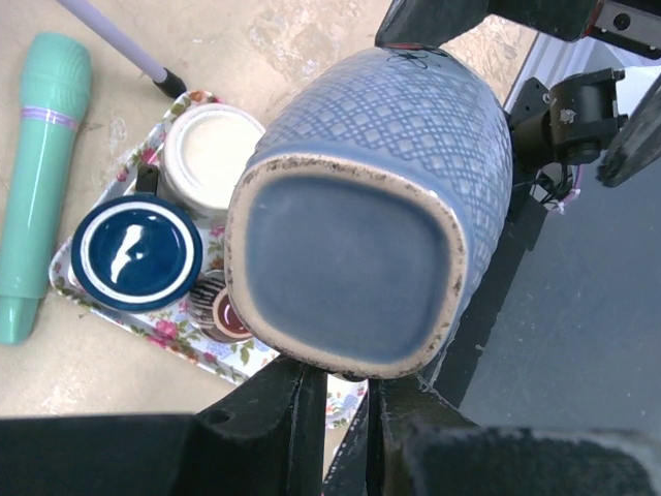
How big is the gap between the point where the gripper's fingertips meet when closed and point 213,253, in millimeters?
289

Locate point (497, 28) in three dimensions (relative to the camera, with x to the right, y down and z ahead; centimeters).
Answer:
(22.4, -29.3, 57.3)

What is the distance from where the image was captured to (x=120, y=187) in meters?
0.389

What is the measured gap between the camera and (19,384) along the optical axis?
0.360 m

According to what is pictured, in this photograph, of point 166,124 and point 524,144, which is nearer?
point 166,124

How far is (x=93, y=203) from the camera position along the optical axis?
1.276 ft

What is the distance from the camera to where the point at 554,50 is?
1.973 feet

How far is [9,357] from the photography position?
0.360 metres

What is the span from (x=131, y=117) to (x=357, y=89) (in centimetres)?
37.3

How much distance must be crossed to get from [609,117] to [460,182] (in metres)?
0.445

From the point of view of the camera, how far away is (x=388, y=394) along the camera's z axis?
0.083 metres

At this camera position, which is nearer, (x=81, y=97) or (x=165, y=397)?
(x=81, y=97)

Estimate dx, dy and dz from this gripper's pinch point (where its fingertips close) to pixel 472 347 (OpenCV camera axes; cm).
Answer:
(16.0, 9.1, 35.5)

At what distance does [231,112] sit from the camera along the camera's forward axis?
0.348 metres

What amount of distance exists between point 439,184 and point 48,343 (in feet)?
1.282

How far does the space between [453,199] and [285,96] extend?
41.8 cm

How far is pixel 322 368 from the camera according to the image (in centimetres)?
9.3

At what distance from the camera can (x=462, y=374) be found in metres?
0.495

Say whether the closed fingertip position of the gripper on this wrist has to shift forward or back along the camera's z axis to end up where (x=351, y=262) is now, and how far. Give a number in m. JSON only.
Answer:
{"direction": "back", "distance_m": 0.072}

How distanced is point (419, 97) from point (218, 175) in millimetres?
272

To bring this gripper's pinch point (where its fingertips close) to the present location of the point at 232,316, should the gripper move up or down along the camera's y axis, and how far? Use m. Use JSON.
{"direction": "down", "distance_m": 0.025}

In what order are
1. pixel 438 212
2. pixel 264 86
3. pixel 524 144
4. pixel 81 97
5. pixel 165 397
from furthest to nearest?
pixel 524 144, pixel 264 86, pixel 165 397, pixel 81 97, pixel 438 212

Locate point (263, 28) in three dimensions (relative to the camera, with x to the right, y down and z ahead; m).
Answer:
(-0.066, -0.222, 0.457)

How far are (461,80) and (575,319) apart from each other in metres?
0.569

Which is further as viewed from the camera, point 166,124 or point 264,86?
point 264,86

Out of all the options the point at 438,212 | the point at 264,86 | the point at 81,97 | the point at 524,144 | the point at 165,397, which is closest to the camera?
the point at 438,212

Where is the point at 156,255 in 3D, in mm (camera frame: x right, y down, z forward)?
(-119, 6, 319)
